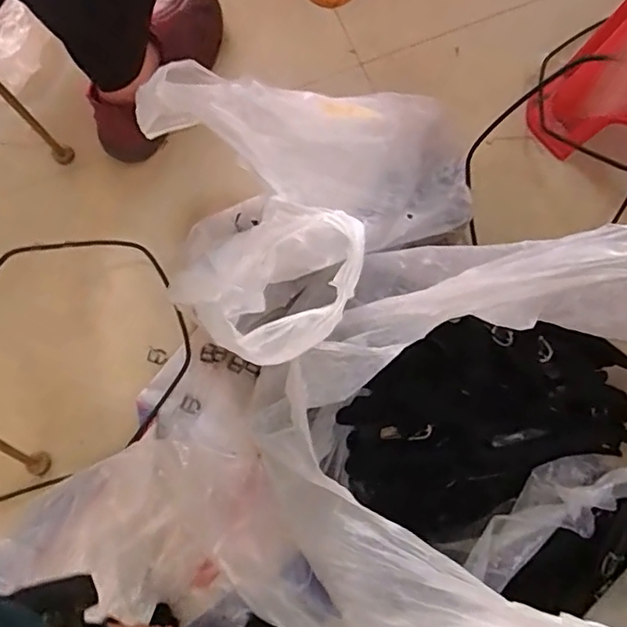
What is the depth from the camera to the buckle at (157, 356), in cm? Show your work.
Opposite edges: (147, 353), (168, 358)
Real size across the view ≈ 2.5 cm
Size in pixels = √((168 - 147)² + (358 - 353)²) = 22 px
Focal length ≈ 560 px
Depth = focal length · real size / size in pixels = 560 · 2.5 / 22 = 63.6 cm
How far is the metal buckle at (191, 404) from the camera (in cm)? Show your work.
Opposite edges: (181, 401), (200, 410)
Real size across the view ≈ 2.3 cm
Size in pixels = √((200 - 181)² + (410 - 401)²) = 21 px
Depth = focal length · real size / size in pixels = 560 · 2.3 / 21 = 61.3 cm
